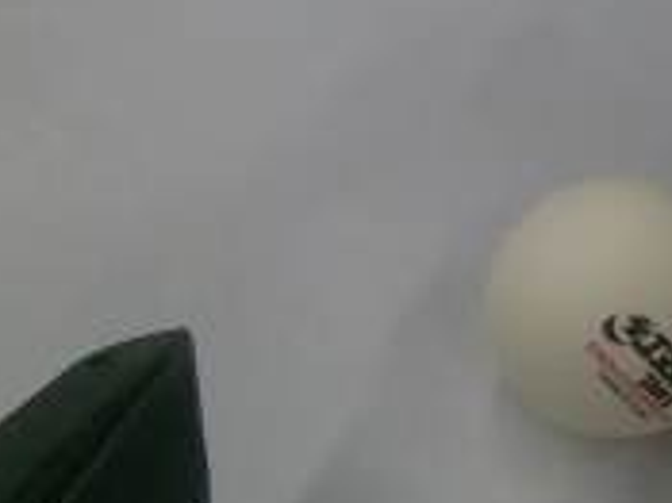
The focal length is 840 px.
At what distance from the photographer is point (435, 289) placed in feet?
0.509

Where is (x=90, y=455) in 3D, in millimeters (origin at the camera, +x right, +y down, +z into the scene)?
(-20, 17, 73)

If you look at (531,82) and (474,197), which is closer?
(474,197)

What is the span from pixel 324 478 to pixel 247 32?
125mm

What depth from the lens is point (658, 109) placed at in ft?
0.627

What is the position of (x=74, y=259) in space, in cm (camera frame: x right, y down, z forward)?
(-4.7, 0.2, 16.4)

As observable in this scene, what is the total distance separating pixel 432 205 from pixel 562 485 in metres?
0.066

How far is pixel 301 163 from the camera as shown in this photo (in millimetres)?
181

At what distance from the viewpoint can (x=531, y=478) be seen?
0.127m

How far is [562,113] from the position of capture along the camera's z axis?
19.1cm

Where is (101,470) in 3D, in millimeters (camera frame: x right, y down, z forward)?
(-19, 19, 73)

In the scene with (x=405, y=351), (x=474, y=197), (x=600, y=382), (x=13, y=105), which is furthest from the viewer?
(x=13, y=105)

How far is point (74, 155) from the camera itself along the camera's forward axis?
185mm

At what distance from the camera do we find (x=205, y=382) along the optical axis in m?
0.143

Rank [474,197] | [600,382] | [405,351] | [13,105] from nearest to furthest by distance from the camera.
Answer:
[600,382] → [405,351] → [474,197] → [13,105]

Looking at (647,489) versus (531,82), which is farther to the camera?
(531,82)

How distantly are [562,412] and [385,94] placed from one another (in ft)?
0.336

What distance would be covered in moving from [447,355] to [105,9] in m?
0.133

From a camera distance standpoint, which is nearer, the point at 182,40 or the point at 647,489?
the point at 647,489

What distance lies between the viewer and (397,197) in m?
0.173

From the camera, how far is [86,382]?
3.23 inches

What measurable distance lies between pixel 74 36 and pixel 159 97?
3.3 cm

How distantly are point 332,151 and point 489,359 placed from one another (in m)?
0.063
